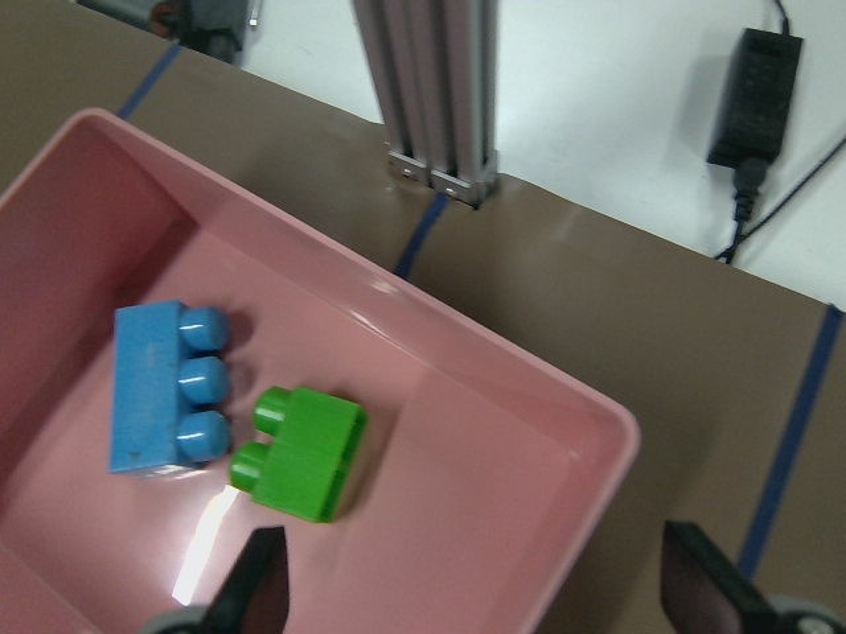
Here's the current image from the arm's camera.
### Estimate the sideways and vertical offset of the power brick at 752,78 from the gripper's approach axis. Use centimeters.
Right by 22.2cm and up by 19.7cm

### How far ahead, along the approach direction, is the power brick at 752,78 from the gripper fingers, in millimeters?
304mm

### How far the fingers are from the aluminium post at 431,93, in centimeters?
21.9cm

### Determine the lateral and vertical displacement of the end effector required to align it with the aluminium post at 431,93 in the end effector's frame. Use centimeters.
Left by 0.9cm and up by 15.1cm

